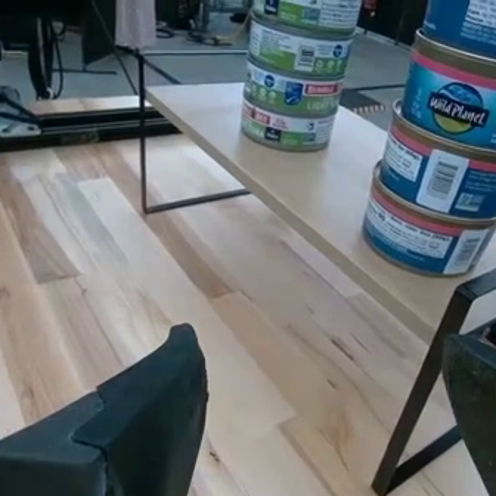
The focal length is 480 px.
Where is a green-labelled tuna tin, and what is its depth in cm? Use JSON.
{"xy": [291, 50], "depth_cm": 36.5}
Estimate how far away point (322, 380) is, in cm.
40.9
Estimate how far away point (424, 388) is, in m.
0.266
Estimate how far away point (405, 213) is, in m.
0.276
